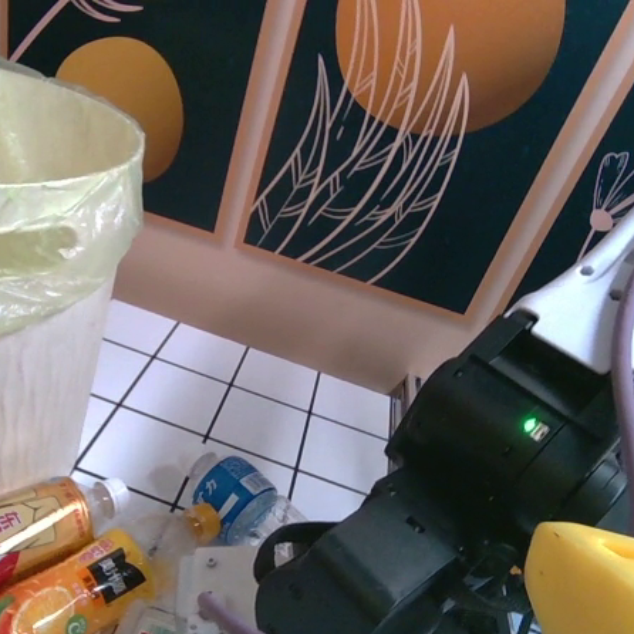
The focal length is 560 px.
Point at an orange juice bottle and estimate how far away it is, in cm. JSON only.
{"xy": [20, 631], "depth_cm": 33.5}
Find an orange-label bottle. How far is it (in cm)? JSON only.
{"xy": [29, 529], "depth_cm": 38.7}
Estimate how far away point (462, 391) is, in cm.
23.3
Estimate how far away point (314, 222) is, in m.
0.724
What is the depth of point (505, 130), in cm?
62.4
